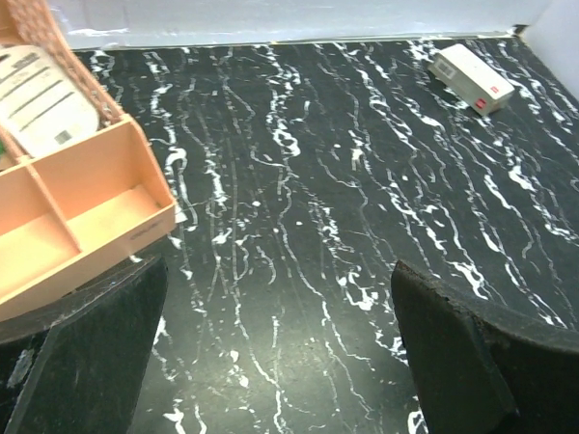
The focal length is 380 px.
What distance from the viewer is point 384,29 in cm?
61.8

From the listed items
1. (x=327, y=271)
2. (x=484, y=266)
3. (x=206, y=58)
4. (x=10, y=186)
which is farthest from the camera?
(x=206, y=58)

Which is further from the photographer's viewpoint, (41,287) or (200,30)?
(200,30)

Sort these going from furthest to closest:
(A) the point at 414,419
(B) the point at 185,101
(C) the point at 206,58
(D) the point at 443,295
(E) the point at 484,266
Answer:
(C) the point at 206,58 > (B) the point at 185,101 > (E) the point at 484,266 > (A) the point at 414,419 > (D) the point at 443,295

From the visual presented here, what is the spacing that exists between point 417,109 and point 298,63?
17.9 cm

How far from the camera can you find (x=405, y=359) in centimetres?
34.2

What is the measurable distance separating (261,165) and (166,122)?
0.117 metres

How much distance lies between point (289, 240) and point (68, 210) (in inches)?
8.00

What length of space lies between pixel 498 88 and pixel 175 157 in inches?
18.14

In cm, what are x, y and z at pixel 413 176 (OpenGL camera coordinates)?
(15.1, 4.9, -46.4)

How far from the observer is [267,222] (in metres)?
0.385

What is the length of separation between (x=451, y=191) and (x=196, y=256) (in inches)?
12.36

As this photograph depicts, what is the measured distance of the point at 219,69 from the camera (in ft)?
1.603

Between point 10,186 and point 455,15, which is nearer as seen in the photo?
point 10,186

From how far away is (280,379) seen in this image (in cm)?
30.9

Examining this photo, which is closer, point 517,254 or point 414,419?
point 414,419

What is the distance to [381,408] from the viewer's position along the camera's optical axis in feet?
1.034

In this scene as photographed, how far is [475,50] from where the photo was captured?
0.655m

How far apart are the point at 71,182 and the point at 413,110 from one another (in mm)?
435

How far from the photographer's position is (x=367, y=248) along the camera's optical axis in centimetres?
39.5

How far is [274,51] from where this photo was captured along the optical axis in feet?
1.748

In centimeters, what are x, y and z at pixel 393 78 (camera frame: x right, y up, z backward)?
(15.3, 20.4, -56.0)

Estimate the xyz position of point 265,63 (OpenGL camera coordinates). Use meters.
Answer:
(-0.032, 0.210, -0.516)
